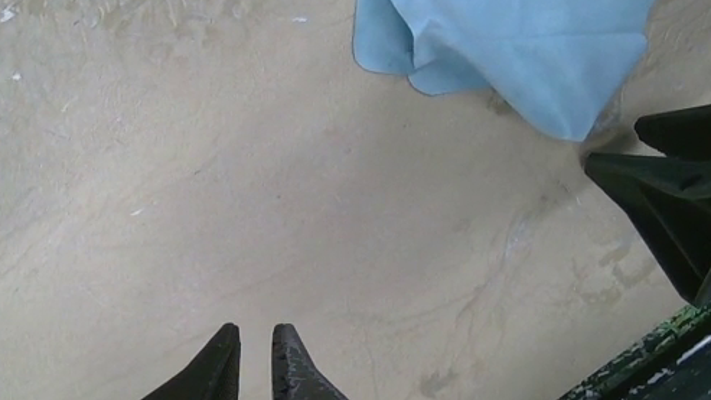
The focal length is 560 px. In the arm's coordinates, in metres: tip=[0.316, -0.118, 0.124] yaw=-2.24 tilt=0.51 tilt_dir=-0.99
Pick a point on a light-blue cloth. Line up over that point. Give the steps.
Light-blue cloth: at (542, 28)
Spot straight below the gripper: (224, 214)
Gap right in the picture ≈ 0.141 m
Gap up in the picture ≈ 0.078 m
Picture right, in the arm's axes = (cos(yaw), sin(yaw)) = (cos(-2.24), sin(-2.24)) = (-0.620, -0.784)
Picture up, in the arm's axes = (-sin(yaw), cos(yaw)) = (0.784, -0.620)
Move = gap right × picture right + gap up × picture up = 0.141 × (-0.620, -0.784) + 0.078 × (0.784, -0.620) = (-0.026, -0.159) m
Target = tip + move = (0.316, -0.118) + (-0.026, -0.159) = (0.290, -0.277) m
Distance to move = √((-0.026)² + (-0.159)²) = 0.161 m
Lined up already (within 0.02 m)? 0.161 ≥ 0.02, so no
